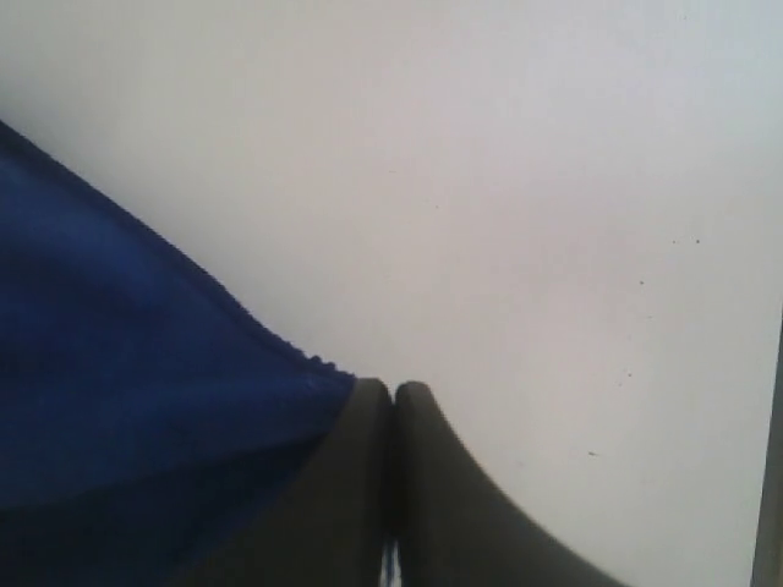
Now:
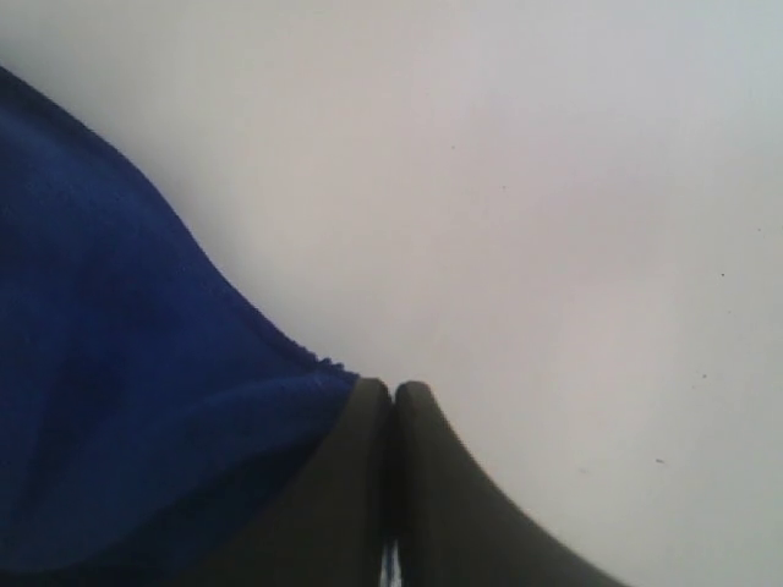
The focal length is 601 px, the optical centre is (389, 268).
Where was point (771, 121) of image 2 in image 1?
[681, 147]
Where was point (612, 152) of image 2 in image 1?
[536, 176]
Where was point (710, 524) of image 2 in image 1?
[643, 514]
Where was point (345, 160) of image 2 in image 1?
[294, 187]
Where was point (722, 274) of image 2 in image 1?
[643, 284]
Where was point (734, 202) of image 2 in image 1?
[651, 219]
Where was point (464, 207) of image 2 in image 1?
[403, 226]
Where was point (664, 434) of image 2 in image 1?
[596, 430]
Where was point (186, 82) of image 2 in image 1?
[149, 121]
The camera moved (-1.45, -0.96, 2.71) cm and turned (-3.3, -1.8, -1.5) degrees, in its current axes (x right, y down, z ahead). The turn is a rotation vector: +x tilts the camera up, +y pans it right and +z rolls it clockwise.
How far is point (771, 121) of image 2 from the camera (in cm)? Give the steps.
In image 1: (681, 147)
Lens distortion: small
Without the rotation = (681, 147) rotated by (3.3, 1.8, 1.5) degrees = (712, 116)
Parallax in x = 712 - 771 = -59 px
Pixels from centre = 712 - 389 = 323 px
Depth = (focal length · move right - pixels from centre · move ahead) / parallax = (601 · (-1.45) - 323 · 2.71) / (-59) = (-871.45 - 875.33) / (-59) = -1746.78 / (-59) = 29.6 cm
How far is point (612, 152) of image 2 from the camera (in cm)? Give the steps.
In image 1: (536, 176)
Lens distortion: small
Without the rotation = (536, 176) rotated by (3.3, 1.8, 1.5) degrees = (561, 144)
Parallax in x = 561 - 612 = -51 px
Pixels from centre = 561 - 389 = 172 px
Depth = (focal length · move right - pixels from centre · move ahead) / parallax = (601 · (-1.45) - 172 · 2.71) / (-51) = (-871.45 - 466.12) / (-51) = -1337.57 / (-51) = 26.2 cm
